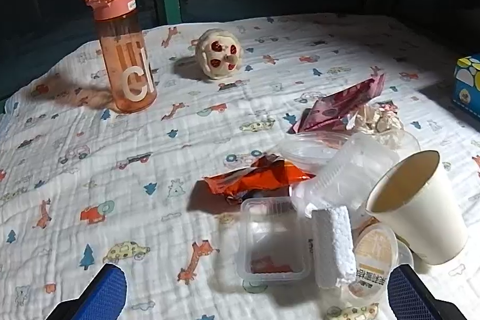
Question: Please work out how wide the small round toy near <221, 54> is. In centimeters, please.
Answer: approximately 8.0 cm

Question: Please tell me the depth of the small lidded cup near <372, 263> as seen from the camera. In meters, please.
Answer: approximately 0.234 m

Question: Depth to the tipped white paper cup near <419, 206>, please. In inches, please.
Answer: approximately 8.8 in

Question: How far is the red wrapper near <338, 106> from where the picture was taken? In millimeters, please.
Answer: approximately 409 mm

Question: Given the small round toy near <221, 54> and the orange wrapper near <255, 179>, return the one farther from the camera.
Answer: the small round toy

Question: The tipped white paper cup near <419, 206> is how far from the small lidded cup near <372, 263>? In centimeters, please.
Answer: approximately 5.7 cm

